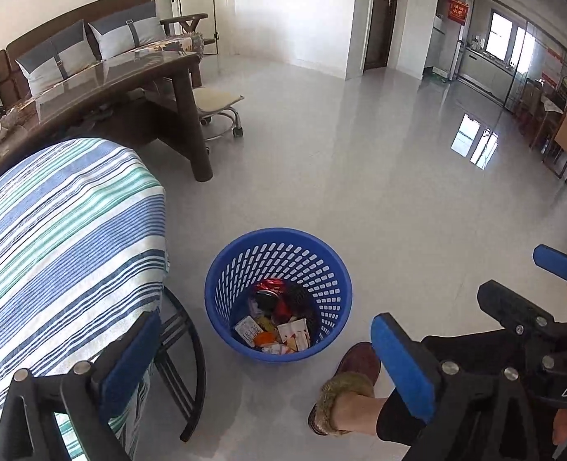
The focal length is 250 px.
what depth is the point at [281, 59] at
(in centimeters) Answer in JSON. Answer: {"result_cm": 211.3}
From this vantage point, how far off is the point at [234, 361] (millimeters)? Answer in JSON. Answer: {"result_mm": 547}
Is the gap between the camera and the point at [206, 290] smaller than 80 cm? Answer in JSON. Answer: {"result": true}
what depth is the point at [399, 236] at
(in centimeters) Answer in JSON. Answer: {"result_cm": 83.3}
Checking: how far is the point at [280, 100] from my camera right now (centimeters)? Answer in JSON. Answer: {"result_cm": 147.2}
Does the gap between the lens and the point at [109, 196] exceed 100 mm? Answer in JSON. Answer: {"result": true}
